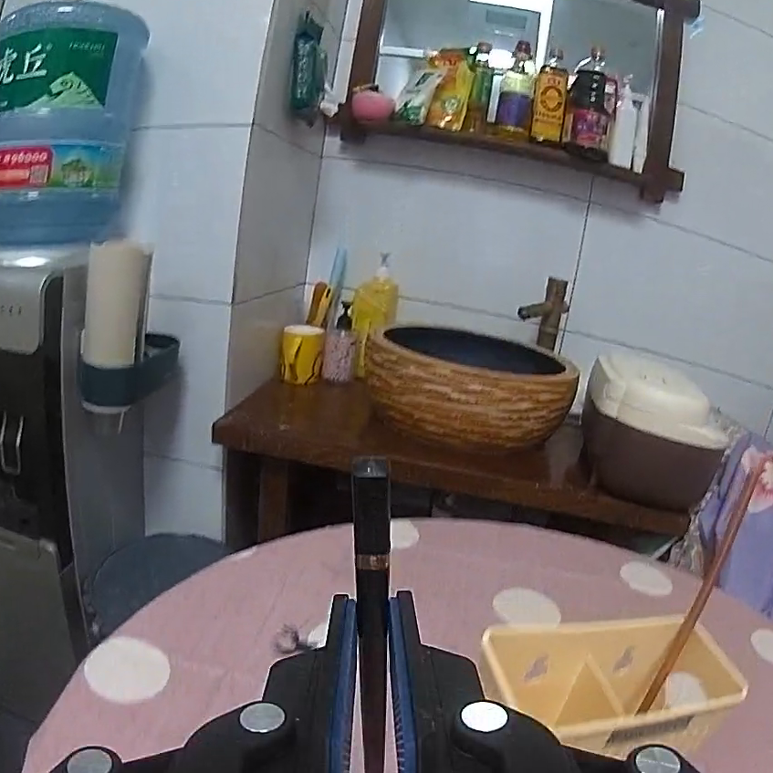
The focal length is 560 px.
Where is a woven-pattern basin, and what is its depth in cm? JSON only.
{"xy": [472, 389], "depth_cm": 83.2}
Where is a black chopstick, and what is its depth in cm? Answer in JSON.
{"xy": [371, 530], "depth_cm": 10.4}
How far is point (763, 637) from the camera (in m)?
0.524
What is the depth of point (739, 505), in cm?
29.3
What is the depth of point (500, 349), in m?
1.103
